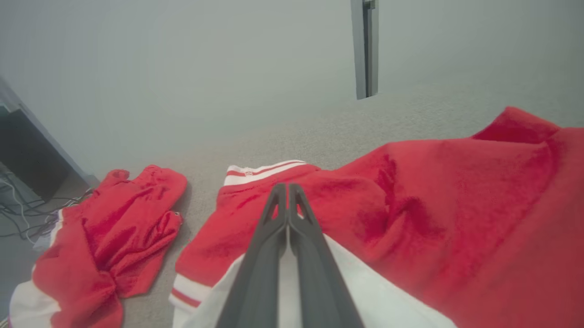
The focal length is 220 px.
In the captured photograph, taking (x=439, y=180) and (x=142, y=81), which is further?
(x=142, y=81)

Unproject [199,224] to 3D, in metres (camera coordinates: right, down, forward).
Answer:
(-0.090, 0.050, 0.217)

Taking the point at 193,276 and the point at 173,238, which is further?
the point at 173,238

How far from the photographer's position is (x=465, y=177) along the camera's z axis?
5.92 inches

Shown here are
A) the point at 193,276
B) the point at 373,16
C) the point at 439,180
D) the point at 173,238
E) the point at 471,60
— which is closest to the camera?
the point at 193,276

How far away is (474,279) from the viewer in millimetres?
118

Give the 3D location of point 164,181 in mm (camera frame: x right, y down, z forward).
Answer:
(-169, 11, 294)

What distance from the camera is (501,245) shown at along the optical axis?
0.407ft

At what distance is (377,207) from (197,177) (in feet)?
0.776

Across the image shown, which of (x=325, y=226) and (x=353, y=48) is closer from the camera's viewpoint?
(x=325, y=226)

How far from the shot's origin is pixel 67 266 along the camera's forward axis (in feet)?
0.528

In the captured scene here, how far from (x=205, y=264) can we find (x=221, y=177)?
174mm

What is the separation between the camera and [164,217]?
0.654 ft

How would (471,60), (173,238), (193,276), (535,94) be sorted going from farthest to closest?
1. (471,60)
2. (535,94)
3. (173,238)
4. (193,276)

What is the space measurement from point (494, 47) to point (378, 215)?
838mm

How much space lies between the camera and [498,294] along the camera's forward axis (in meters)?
0.111

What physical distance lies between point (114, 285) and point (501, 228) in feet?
0.906

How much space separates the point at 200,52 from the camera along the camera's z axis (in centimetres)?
56.8

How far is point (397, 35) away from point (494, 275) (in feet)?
2.180

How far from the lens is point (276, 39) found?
0.570 m

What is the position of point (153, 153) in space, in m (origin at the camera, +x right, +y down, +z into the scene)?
(-0.453, -0.068, 0.725)

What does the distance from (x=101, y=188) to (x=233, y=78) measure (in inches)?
17.51

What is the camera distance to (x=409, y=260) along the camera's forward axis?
0.413 ft
